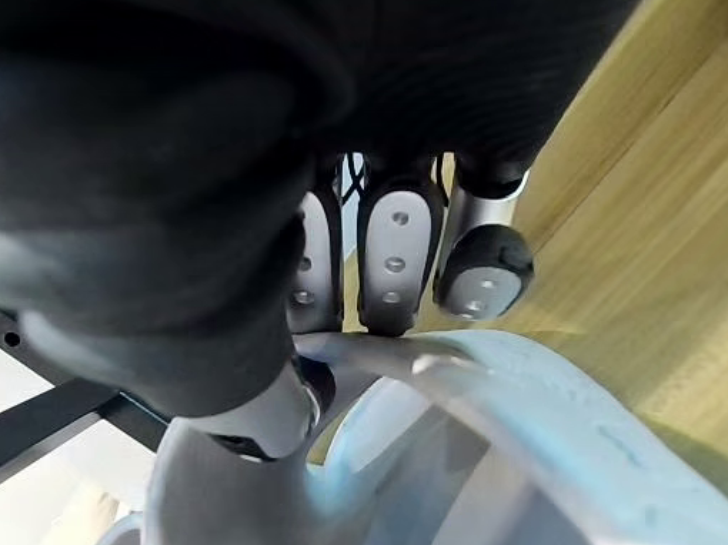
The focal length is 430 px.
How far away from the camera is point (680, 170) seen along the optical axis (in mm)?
154

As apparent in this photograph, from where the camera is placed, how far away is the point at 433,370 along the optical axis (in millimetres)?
104

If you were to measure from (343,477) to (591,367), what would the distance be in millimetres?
95

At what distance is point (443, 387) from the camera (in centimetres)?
10.1

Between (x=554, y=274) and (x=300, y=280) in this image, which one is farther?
(x=554, y=274)

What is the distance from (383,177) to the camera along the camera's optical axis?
0.093 m

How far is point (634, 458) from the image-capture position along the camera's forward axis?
0.090 m

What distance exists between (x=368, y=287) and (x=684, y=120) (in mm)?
139

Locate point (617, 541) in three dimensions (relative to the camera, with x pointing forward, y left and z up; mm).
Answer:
(71, -45, -47)

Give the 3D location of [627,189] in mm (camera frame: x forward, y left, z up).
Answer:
(167, -99, 31)

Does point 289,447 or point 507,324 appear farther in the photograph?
point 507,324

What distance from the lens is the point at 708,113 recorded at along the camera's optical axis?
0.157 metres

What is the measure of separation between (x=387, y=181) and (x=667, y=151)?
128 mm

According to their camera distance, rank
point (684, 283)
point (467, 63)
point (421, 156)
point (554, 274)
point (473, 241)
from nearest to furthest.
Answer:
point (467, 63)
point (421, 156)
point (473, 241)
point (684, 283)
point (554, 274)

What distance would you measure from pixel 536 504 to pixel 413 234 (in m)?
0.083

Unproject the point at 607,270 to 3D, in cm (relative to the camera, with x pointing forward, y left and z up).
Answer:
(15.7, -8.8, 0.1)

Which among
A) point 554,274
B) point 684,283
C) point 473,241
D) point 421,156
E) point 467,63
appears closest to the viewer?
point 467,63

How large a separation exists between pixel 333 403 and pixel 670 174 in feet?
0.466

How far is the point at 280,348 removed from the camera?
7.1cm

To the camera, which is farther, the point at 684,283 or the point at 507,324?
the point at 507,324

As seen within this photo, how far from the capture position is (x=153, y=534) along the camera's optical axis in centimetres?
9.8

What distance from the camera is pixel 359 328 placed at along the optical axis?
0.680ft

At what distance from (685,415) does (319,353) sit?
0.106 m
